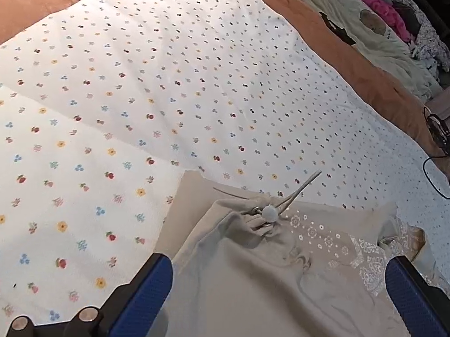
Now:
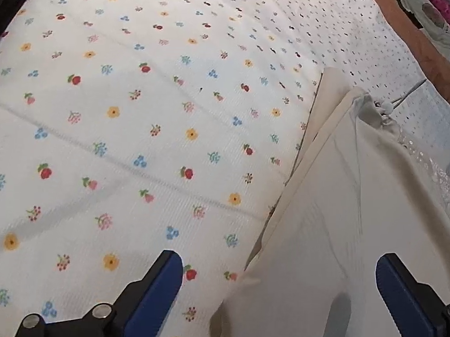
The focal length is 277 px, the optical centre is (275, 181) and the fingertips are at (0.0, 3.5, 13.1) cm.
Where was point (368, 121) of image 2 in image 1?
[240, 240]
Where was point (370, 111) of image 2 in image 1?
[241, 230]
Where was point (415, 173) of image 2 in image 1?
[302, 303]
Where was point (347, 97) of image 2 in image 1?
[204, 221]
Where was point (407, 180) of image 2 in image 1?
[294, 311]
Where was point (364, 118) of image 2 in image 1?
[234, 238]
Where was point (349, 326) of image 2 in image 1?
out of view
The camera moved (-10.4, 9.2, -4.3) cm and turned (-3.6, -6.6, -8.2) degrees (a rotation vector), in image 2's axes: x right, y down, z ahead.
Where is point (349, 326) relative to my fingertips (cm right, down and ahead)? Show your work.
Same point in image 1: out of view, so can't triangulate
Estimated depth ≈ 13.6 cm
Right of the camera ≈ 4.2 cm
Down from the camera ≈ 8.2 cm
From the fingertips = (right, down, depth) - fingertips = (4.2, 8.2, 13.6) - (0.0, 3.5, 13.1) = (4.2, 4.7, 0.5) cm
If I closed now, would that point be between the fingertips? no
